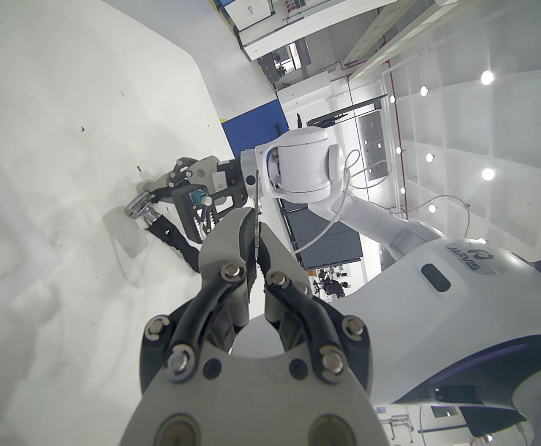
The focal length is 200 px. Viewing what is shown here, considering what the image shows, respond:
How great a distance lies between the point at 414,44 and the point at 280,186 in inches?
236.65

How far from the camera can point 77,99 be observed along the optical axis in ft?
0.803

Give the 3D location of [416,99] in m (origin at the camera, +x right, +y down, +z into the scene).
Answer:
(3.581, -2.865, 4.298)

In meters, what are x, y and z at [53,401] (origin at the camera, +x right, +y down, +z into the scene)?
(-0.176, 0.150, 0.149)

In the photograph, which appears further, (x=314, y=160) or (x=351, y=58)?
(x=351, y=58)

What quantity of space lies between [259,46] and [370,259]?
6.016 m

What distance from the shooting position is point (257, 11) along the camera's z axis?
4.141m

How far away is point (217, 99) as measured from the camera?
2.766 metres

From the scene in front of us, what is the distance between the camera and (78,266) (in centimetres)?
20.4

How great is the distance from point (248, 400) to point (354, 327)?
4.4cm

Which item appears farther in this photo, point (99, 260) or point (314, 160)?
point (314, 160)

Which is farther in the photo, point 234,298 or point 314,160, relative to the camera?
point 314,160

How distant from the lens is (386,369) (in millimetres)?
320

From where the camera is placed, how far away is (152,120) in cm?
38.8

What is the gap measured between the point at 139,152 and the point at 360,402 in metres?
0.402

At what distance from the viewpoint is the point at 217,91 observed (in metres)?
2.886

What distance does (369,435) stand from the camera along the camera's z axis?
0.150ft

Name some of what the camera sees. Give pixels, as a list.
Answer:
- thin metal key (257, 215)
